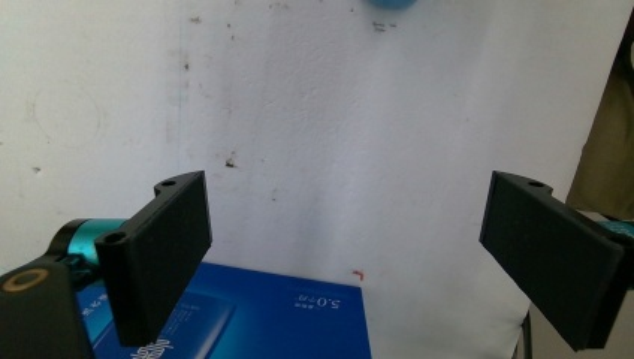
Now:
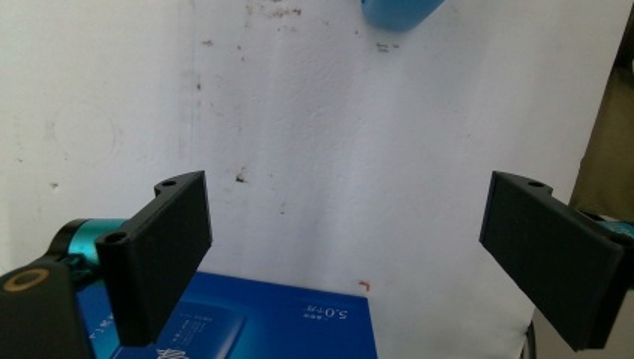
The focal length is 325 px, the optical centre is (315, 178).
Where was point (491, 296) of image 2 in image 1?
[487, 287]
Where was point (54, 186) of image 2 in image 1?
[37, 170]
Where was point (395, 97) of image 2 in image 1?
[391, 80]
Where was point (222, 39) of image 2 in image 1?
[210, 16]
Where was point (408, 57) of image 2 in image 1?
[406, 37]
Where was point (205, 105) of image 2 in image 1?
[193, 86]
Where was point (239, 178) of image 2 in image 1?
[230, 163]
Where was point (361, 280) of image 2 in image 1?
[354, 269]
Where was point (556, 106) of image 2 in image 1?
[559, 90]
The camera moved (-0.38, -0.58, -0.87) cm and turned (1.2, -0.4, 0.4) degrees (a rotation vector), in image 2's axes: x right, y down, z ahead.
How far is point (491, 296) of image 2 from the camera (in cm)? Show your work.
Match in image 1: (487, 287)
Lens distortion: small
Corrected for the turn = (487, 287) rotated by (-1.2, 0.4, -0.4) degrees = (492, 294)
Shift in y = 294 − 296 = -2 px, too small to triangulate
Depth by eye ≈ 26.5 cm
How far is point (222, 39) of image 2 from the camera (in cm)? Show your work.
Match in image 1: (210, 16)
Lens distortion: small
Corrected for the turn = (210, 16) rotated by (-1.2, 0.4, -0.4) degrees = (212, 25)
Shift in y = 25 − 39 = -14 px
Pixels from centre = 25 − 178 = -153 px
Depth = (focal length × move down − pixels from centre × move ahead) / shift = (325 × (-0.58) − (-153) × (-0.87)) / (-14) = (-188.5 − 133.11) / (-14) = -321.61 / (-14) = 23.0 cm
